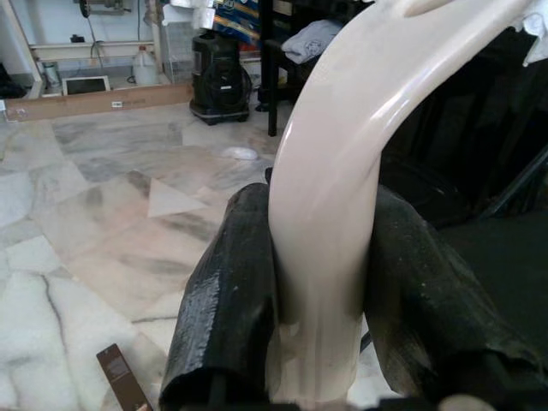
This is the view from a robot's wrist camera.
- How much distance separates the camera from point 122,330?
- Depth: 33.0 inches.
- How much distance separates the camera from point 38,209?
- Depth: 46.9 inches.
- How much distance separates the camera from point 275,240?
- Depth: 2.6 inches.
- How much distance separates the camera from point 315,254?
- Depth: 2.5 inches.
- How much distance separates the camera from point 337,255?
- Depth: 2.5 inches.
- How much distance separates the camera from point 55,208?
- Depth: 47.2 inches.
